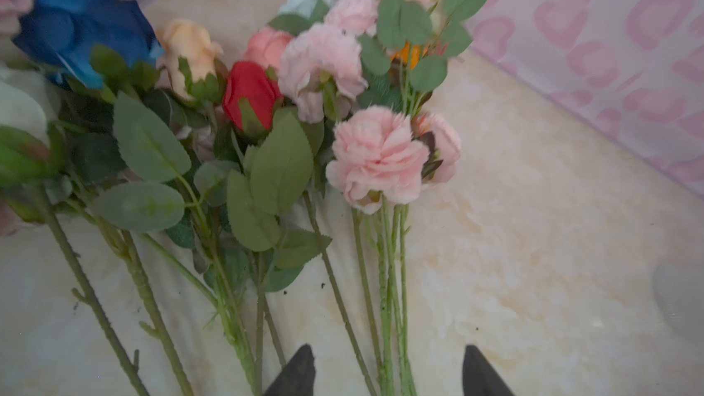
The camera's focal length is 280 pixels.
**Break down the path from the hand to the blue rose into its three gripper-frame parts. Answer in mm. Number only. Positive means right and down and forward.**
-172, -101, 125

